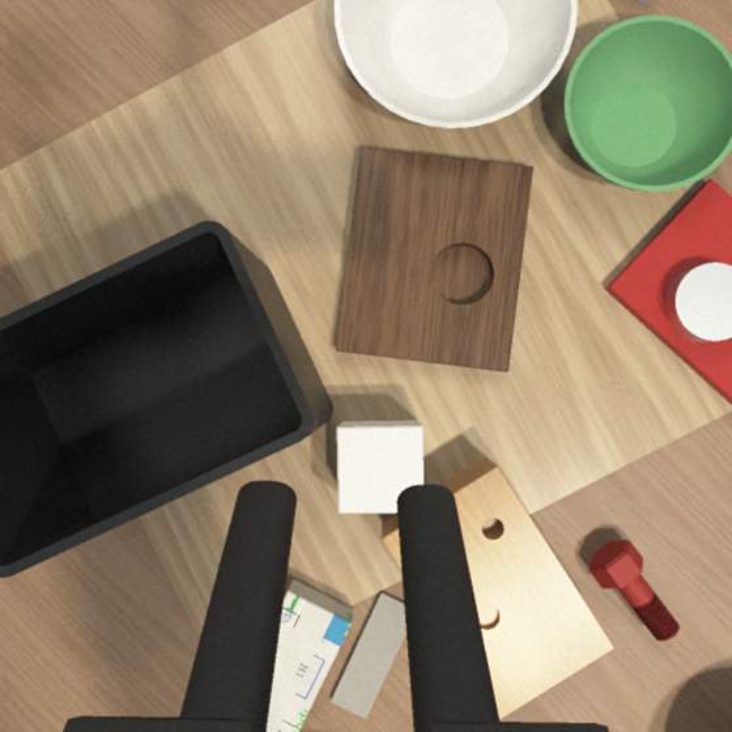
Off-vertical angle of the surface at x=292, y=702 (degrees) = 90
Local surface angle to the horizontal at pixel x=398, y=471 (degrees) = 0
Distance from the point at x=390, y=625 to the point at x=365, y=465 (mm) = 108
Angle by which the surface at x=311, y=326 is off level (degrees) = 0
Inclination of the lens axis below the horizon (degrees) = 88
